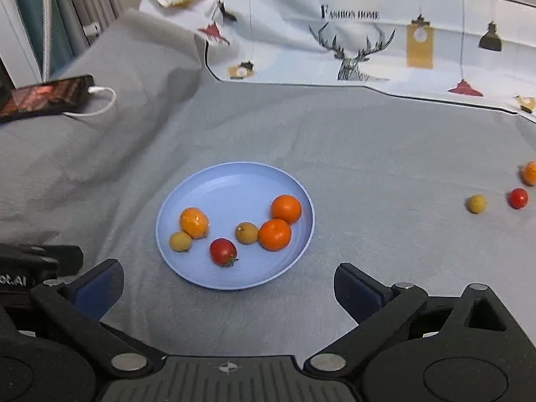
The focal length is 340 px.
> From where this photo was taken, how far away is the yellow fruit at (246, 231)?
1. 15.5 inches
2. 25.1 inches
1
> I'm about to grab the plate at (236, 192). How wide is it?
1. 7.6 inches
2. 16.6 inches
1
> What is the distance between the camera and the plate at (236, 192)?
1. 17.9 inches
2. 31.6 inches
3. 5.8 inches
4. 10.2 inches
1
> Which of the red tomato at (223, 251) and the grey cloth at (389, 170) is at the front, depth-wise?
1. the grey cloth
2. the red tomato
2
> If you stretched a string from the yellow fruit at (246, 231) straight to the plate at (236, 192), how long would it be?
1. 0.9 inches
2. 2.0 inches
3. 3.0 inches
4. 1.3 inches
3
